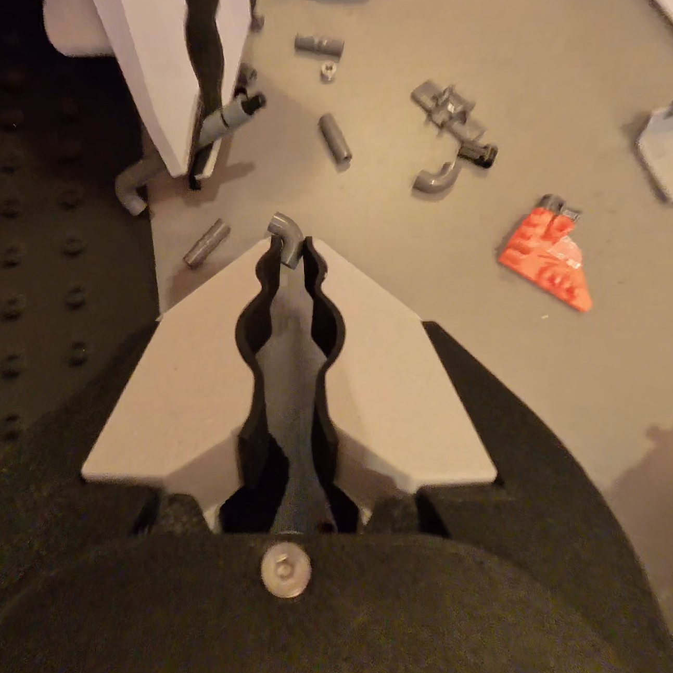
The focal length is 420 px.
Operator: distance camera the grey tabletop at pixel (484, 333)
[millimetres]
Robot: Looks like 178 mm.
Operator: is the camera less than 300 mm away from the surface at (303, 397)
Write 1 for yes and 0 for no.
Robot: 1
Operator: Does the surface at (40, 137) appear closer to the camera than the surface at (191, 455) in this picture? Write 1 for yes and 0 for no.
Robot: 0
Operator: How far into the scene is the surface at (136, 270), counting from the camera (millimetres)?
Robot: About 158 mm.
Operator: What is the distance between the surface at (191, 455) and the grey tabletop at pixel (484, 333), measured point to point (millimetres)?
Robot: Around 139 mm, point to point.
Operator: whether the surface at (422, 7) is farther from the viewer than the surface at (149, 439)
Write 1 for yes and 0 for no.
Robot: 1
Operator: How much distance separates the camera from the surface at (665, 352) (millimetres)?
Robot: It's roughly 182 mm from the lens.
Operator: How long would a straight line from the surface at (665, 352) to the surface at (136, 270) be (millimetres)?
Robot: Around 211 mm.
